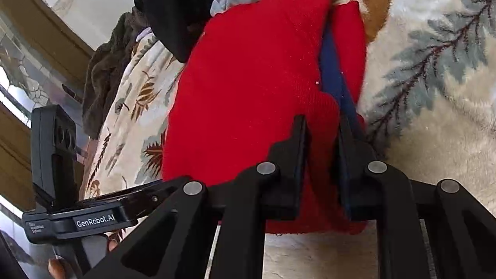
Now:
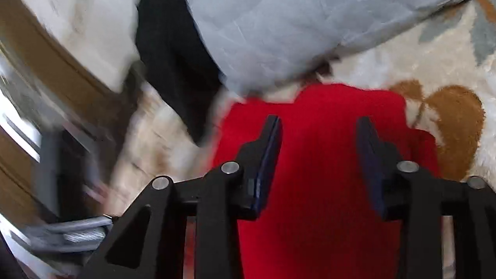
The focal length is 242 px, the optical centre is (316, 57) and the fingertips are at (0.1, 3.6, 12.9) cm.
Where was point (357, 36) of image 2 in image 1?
out of view
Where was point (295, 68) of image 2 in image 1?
out of view
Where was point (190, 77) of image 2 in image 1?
[183, 2]
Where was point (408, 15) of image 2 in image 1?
out of view
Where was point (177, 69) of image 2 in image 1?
out of view
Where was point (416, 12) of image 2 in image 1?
out of view
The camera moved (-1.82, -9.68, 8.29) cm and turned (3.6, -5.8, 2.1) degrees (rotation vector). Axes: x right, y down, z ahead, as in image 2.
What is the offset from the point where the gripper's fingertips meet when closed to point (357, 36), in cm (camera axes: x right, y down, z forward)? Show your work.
Match in image 1: out of view, so can't triangulate
Estimated depth ≈ 23.7 cm
Right of the camera = (x - centre x) * depth / focal length = (357 - 316) * 23.7 / 242 = 4.0 cm
Down from the camera = (y - centre y) * depth / focal length = (36 - 57) * 23.7 / 242 = -2.1 cm
Offset = (right, down, depth) - fingertips = (4.0, -2.1, 23.7) - (0.1, 3.6, 12.9) = (3.9, -5.7, 10.8) cm
Between the fingers? no
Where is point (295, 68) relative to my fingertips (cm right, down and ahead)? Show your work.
Match in image 1: out of view, so can't triangulate
Estimated depth ≈ 26.7 cm
Right of the camera = (x - centre x) * depth / focal length = (295 - 316) * 26.7 / 242 = -2.3 cm
Down from the camera = (y - centre y) * depth / focal length = (68 - 57) * 26.7 / 242 = 1.2 cm
Offset = (right, down, depth) - fingertips = (-2.3, 1.2, 26.7) - (0.1, 3.6, 12.9) = (-2.4, -2.4, 13.8) cm
Between the fingers? no
